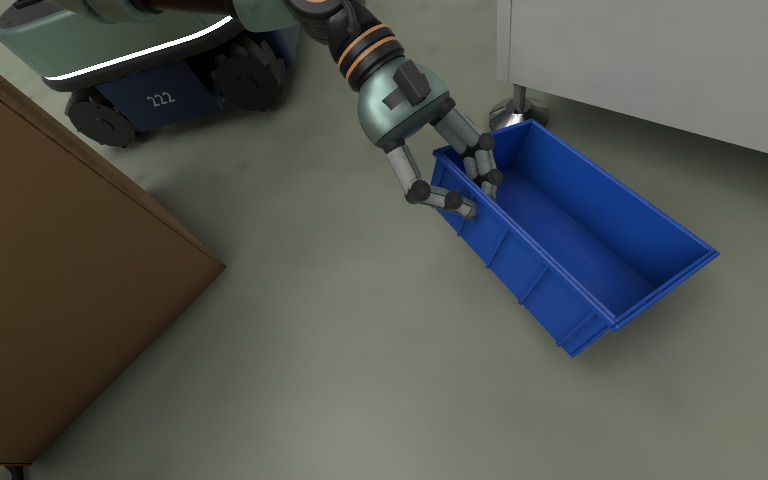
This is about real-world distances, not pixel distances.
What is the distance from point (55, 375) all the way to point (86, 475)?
0.122m

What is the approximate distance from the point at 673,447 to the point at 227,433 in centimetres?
43.2

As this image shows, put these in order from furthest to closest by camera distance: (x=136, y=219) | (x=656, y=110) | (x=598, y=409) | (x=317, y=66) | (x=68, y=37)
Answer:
1. (x=317, y=66)
2. (x=68, y=37)
3. (x=136, y=219)
4. (x=656, y=110)
5. (x=598, y=409)

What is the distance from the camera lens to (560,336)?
0.316 meters

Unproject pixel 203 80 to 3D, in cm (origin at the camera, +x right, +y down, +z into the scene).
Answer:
(-32.8, -29.0, 65.6)

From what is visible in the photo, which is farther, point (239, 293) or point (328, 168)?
point (328, 168)

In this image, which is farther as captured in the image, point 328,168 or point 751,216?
point 328,168

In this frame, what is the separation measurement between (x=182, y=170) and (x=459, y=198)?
1.893ft

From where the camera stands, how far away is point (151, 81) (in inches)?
25.18

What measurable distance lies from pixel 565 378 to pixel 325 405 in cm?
24.7

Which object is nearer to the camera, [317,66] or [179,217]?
[179,217]

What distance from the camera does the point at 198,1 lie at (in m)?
0.327

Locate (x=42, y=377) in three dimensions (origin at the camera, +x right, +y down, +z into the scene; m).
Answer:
(-0.384, 0.155, 0.406)

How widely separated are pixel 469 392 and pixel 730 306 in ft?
0.863

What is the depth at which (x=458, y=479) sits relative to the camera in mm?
329

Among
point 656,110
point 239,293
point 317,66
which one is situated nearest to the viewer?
point 656,110

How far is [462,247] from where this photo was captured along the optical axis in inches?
17.80

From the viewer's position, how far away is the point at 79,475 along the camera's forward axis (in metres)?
0.421

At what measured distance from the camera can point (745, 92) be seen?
306 millimetres

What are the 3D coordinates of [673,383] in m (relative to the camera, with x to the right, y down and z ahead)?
(0.262, 0.130, 0.327)

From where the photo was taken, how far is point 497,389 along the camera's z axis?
0.360 meters

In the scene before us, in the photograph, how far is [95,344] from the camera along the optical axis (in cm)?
43.5

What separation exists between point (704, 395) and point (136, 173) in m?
0.913
